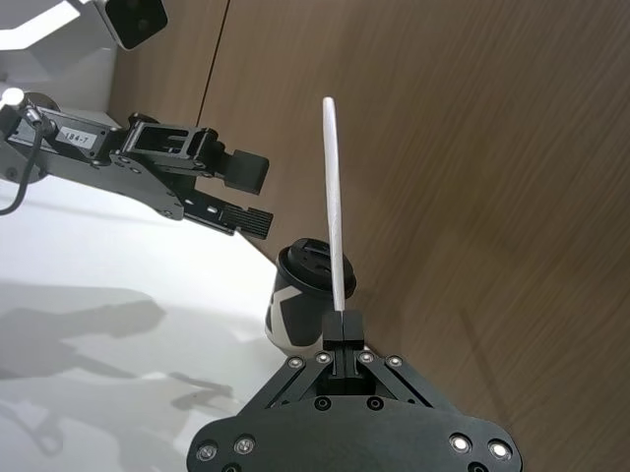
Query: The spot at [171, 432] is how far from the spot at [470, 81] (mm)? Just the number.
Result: 415
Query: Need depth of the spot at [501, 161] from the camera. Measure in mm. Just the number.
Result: 370
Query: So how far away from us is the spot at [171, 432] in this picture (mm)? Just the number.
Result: 302
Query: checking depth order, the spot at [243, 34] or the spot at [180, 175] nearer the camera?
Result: spot at [180, 175]
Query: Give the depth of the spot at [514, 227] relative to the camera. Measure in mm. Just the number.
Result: 368
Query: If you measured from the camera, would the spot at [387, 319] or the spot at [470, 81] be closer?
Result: spot at [470, 81]
